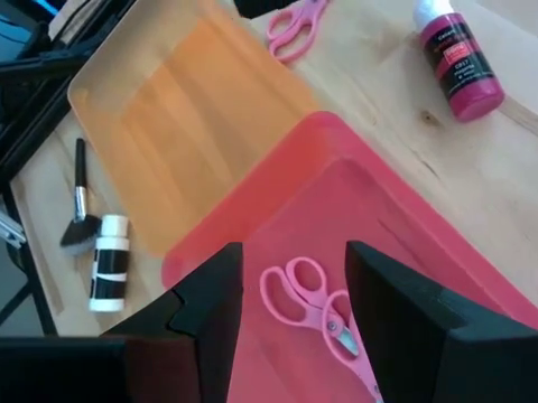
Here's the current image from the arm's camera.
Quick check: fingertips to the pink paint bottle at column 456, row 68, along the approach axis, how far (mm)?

about 176 millimeters

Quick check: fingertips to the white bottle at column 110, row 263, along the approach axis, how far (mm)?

about 230 millimeters

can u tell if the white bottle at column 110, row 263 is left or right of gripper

left

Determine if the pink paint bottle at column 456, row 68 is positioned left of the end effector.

no

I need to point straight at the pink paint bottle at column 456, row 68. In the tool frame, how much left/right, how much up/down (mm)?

122 millimeters right and 52 millimeters up

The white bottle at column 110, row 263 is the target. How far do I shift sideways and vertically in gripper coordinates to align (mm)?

172 millimeters left and 137 millimeters down

